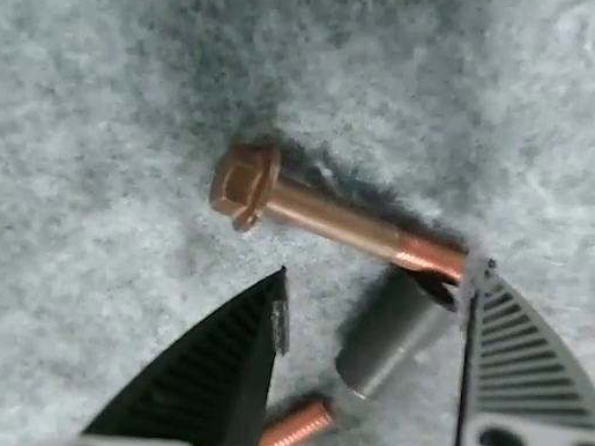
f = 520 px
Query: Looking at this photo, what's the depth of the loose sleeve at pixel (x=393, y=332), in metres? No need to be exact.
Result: I'd estimate 0.13 m.
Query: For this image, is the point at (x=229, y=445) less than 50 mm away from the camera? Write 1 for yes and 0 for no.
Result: 0
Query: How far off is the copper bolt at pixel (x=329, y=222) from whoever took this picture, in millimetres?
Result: 121 mm or so.
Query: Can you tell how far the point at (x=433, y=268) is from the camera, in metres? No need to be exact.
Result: Looks like 0.13 m.
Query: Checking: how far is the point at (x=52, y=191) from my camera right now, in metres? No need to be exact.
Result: About 0.12 m.
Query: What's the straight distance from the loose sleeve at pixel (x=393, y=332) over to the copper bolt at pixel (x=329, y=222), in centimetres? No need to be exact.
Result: 4 cm
